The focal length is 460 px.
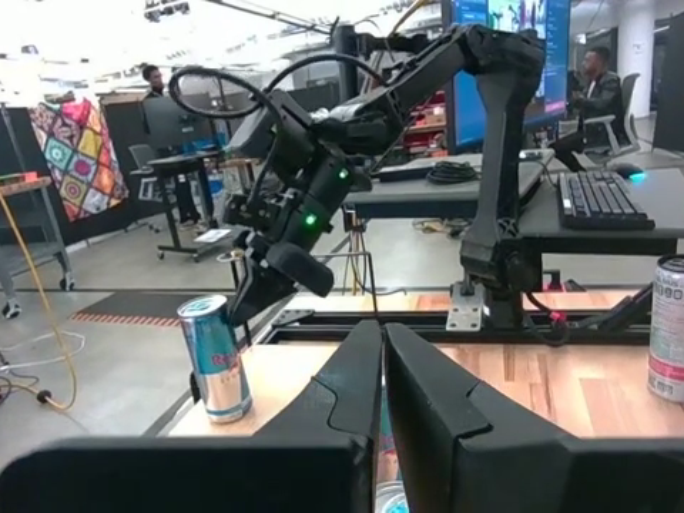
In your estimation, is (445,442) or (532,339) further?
(532,339)

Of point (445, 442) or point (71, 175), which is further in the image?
point (71, 175)

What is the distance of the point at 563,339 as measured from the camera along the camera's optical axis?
642mm

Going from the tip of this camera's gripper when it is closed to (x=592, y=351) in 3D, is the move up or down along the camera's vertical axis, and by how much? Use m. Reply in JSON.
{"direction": "down", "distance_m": 0.108}

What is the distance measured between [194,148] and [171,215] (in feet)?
2.28

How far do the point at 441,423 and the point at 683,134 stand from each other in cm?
565.6

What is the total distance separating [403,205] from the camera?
3.552 ft

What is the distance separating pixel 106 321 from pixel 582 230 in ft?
10.50

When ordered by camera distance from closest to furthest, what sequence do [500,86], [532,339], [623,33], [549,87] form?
[500,86] < [532,339] < [549,87] < [623,33]

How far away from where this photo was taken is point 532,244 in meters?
0.94

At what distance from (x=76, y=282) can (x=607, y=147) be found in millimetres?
4851

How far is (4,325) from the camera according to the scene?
337.3 cm

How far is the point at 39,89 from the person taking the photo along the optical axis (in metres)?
5.17

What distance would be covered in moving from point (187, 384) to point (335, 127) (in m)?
2.12

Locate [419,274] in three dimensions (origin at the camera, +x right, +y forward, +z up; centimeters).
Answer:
(55.2, 328.9, -12.8)

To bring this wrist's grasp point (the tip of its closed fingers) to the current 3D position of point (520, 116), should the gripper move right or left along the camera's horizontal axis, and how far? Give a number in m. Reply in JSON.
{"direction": "right", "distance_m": 0.220}

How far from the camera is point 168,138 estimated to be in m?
4.15

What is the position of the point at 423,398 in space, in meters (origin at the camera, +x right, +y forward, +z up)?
(0.013, 0.071, -0.022)

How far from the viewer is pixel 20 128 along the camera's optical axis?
4.86m

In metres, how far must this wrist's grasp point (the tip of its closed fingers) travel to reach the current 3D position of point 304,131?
0.39

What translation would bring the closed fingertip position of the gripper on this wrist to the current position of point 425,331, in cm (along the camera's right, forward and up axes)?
(11.8, 59.7, -9.5)

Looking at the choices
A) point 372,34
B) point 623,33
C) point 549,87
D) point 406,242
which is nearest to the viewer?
point 372,34

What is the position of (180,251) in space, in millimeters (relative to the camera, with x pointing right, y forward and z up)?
(-1579, 4494, 47)

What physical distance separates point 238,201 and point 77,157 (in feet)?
19.21

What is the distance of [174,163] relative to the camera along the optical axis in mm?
4176

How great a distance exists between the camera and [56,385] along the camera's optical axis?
2.46 m
